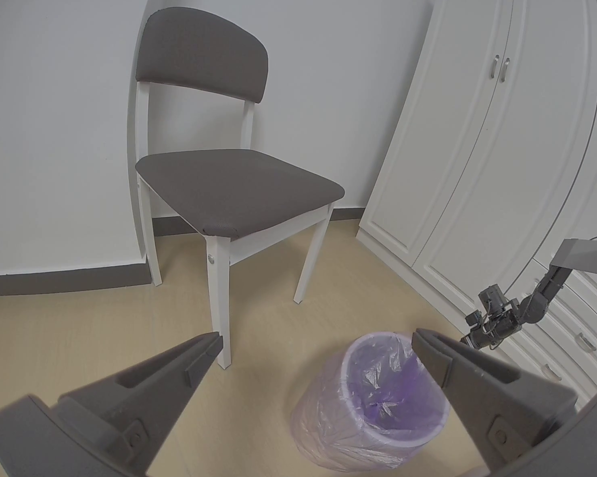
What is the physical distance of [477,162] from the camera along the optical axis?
61.0cm

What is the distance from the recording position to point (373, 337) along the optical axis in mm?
384

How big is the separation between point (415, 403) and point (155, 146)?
3.513ft

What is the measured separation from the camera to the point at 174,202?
11.05 inches

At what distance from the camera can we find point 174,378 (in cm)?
5.9

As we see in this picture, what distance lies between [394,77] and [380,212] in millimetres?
813

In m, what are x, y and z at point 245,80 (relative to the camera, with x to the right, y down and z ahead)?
(-0.159, -0.455, 0.505)

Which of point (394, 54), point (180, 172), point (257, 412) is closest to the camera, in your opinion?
point (180, 172)

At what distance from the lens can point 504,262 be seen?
56.6 cm

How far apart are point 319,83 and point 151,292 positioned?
106.2 centimetres

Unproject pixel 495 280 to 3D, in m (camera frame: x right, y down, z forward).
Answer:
(0.757, 0.169, 0.599)

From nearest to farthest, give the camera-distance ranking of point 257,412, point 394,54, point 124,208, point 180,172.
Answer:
point 180,172, point 257,412, point 124,208, point 394,54

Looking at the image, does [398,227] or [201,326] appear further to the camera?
[398,227]

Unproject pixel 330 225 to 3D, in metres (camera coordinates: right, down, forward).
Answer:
(0.201, -0.086, 1.317)

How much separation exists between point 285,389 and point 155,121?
3.065ft

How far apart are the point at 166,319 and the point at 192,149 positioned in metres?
0.61

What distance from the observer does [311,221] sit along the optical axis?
1.582 feet

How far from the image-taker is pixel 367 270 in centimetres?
99.6

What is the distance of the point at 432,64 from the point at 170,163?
1112mm

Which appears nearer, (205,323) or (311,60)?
(205,323)

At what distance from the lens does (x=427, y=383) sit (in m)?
0.32

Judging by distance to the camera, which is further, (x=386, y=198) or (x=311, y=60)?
(x=386, y=198)

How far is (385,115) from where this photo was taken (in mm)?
1076
